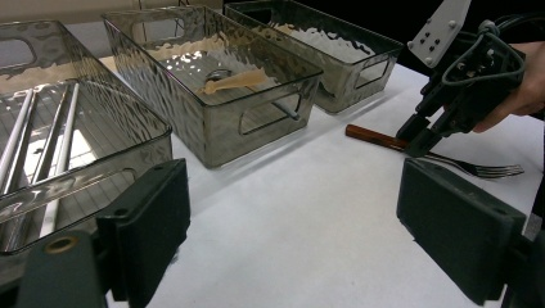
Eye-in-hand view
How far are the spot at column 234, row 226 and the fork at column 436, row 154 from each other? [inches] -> 10.7
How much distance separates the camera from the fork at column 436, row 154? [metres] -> 0.348
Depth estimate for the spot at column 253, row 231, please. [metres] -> 0.235
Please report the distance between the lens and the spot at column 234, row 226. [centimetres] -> 23.6
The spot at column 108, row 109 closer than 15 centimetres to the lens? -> No
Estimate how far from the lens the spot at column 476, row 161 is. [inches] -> 13.9
